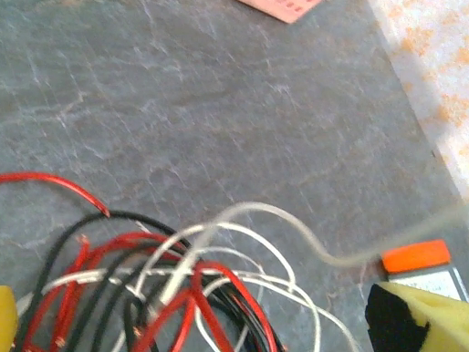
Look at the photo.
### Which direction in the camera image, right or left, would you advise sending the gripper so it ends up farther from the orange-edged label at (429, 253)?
left

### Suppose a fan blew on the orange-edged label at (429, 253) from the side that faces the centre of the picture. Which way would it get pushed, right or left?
right

